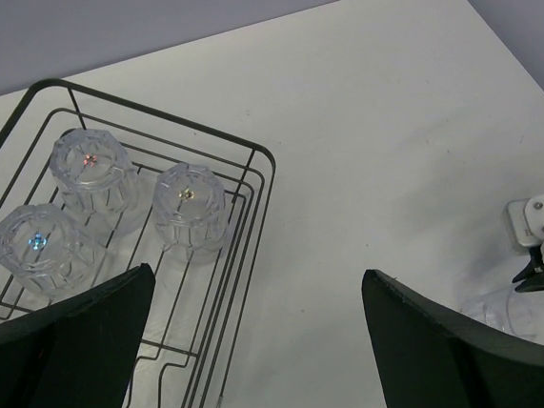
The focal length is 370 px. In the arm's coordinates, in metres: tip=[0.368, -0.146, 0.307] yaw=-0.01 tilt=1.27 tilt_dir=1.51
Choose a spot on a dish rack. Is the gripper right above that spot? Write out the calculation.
Dish rack: pixel (173, 397)
Spot straight below the gripper: (217, 342)
Offset right in the picture ≈ -0.041 m
Offset up in the picture ≈ -0.058 m
Picture right, in the arm's axes = (cos(yaw), sin(yaw)) = (cos(-0.01), sin(-0.01)) = (1.000, -0.010)
Picture up, in the arm's axes = (-sin(yaw), cos(yaw)) = (0.010, 1.000)
Move = offset right * picture right + offset up * picture up = -0.041 * (1.000, -0.010) + (-0.058) * (0.010, 1.000) = (-0.042, -0.058) m
Goal = tip + move = (0.368, -0.146) + (-0.042, -0.058) = (0.326, -0.204) m
Distance to move = sqrt((-0.042)^2 + (-0.058)^2) = 0.072 m
Lined up (within 0.02 m)? 0.072 >= 0.02, so no
